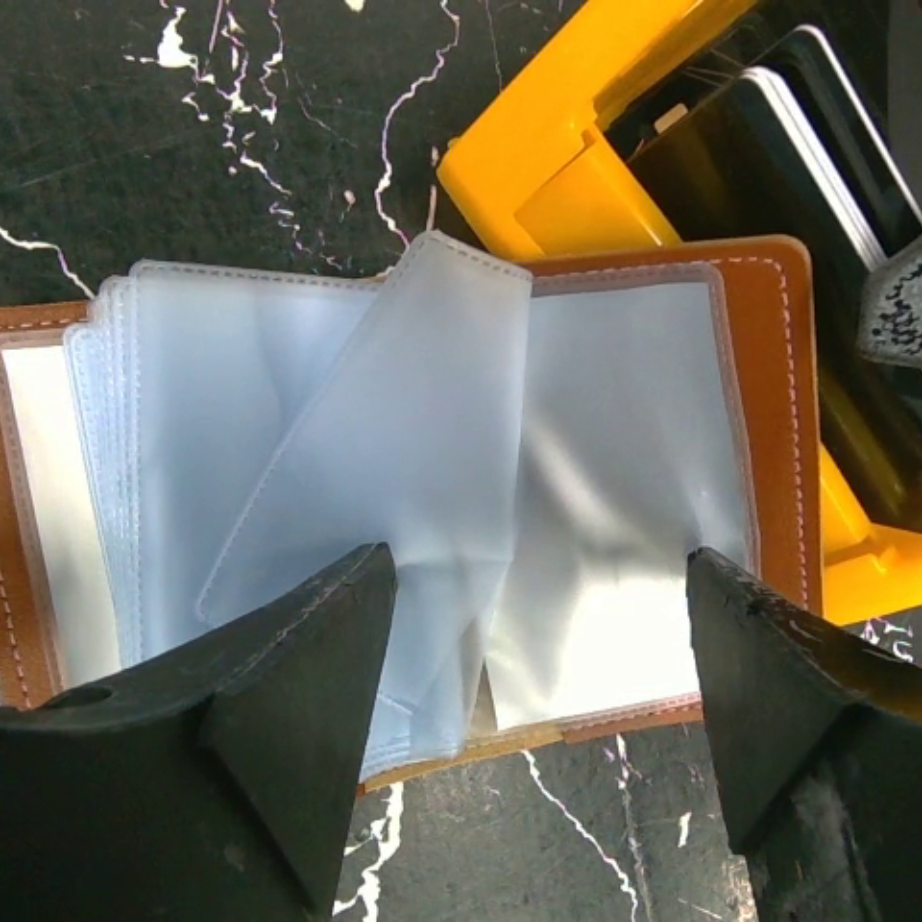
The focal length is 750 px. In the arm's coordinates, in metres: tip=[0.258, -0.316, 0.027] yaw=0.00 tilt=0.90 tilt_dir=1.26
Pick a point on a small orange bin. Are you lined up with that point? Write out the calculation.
Small orange bin: pixel (534, 177)
Going straight down, the gripper lands at: (534, 565)
Offset right in the picture ≈ -0.009 m
Offset up in the picture ≈ 0.068 m
Picture right, in the arm's axes = (cos(yaw), sin(yaw)) = (cos(0.00), sin(0.00)) = (1.000, 0.000)
Picture up, in the arm's axes = (-sin(yaw), cos(yaw)) = (0.000, 1.000)
Move = offset right · picture right + offset up · picture up = -0.009 · (1.000, 0.000) + 0.068 · (0.000, 1.000) = (-0.009, 0.068) m
New position = tip + move = (0.258, -0.316) + (-0.009, 0.068) = (0.249, -0.248) m
Distance to move = √((-0.009)² + 0.068²) = 0.069 m
Lined up (within 0.02 m)? 0.069 ≥ 0.02, so no
